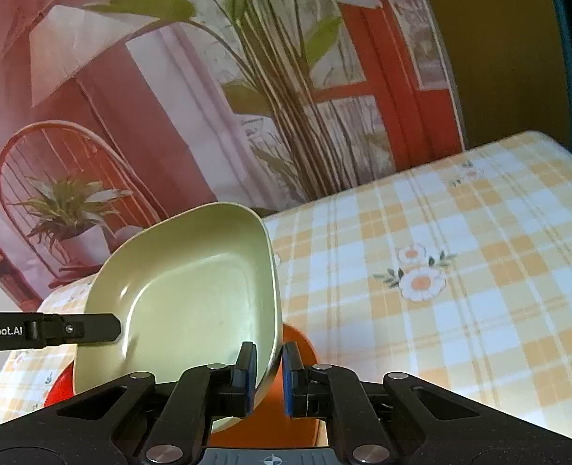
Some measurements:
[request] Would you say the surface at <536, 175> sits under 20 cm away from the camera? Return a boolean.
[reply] False
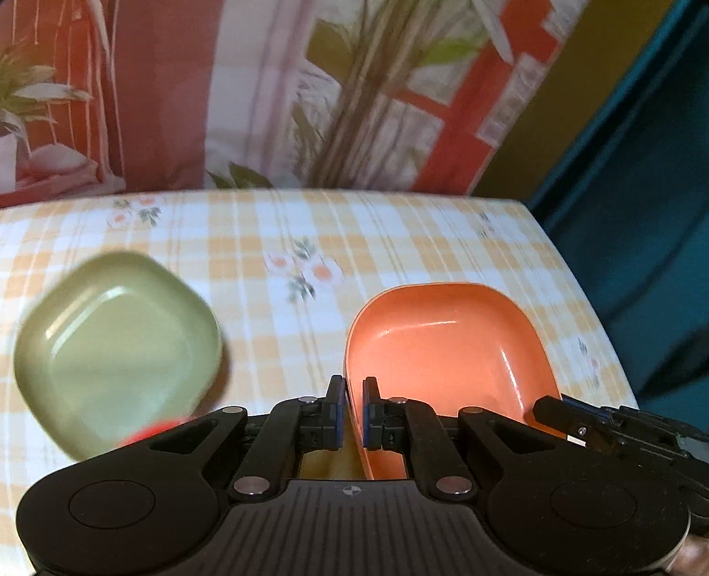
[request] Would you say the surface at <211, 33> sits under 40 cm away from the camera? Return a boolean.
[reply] True
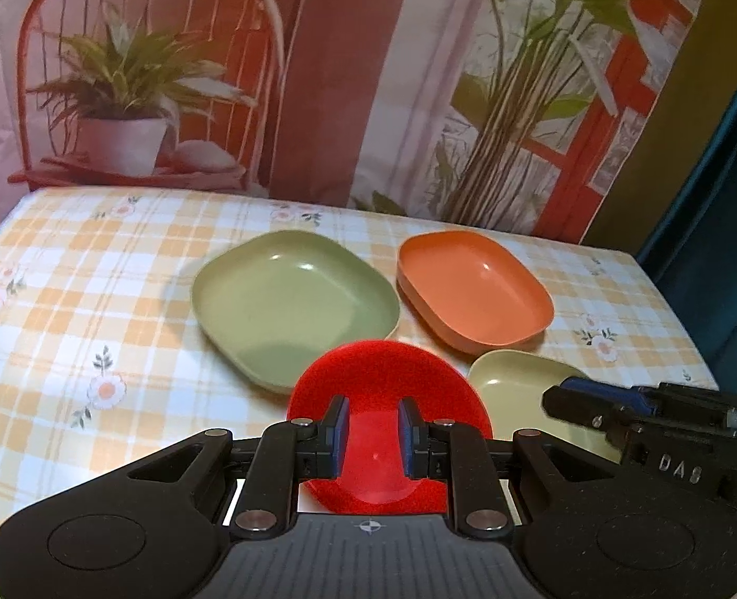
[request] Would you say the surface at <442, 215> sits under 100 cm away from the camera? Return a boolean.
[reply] True
